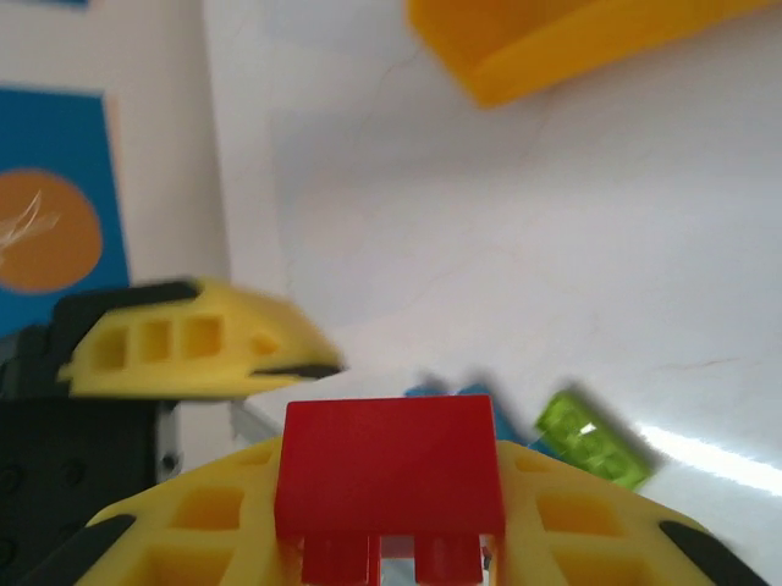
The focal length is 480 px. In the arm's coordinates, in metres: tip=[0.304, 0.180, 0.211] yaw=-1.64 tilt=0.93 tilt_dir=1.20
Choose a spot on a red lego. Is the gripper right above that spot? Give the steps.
Red lego: at (373, 469)
Spot straight below the gripper: (747, 308)
Error right in the image ≈ 0.014 m, after correcting for the viewing angle (in raw pixels, the point is left of the landing spot)
Error up in the image ≈ 0.013 m, after correcting for the viewing angle (in raw pixels, the point is below the landing spot)
Image right, in the arm's axes = (cos(yaw), sin(yaw)) = (cos(-1.64), sin(-1.64)) = (-0.069, -0.998)
Image up, in the arm's axes = (-sin(yaw), cos(yaw)) = (0.998, -0.069)
Move = error right × image right + error up × image up = 0.014 × (-0.069, -0.998) + 0.013 × (0.998, -0.069) = (0.012, -0.015) m
Target = tip + move = (0.304, 0.180) + (0.012, -0.015) = (0.316, 0.165) m
Length of the move = √(0.012² + (-0.015)²) = 0.019 m
Lined up (within 0.02 m)? 0.019 < 0.02, so yes
